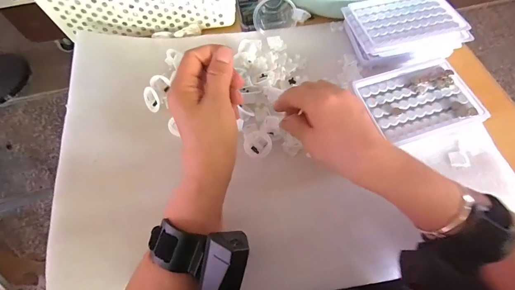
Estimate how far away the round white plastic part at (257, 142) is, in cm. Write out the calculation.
Opposite edges: (243, 144), (272, 144)
True span ≈ 3.5 cm
Span in pixels = 272 − 243 = 29 px
Focal length ≈ 290 px
Depth = focal length × true span ÷ span in pixels = 290 × 3.5 ÷ 29 = 35.0 cm
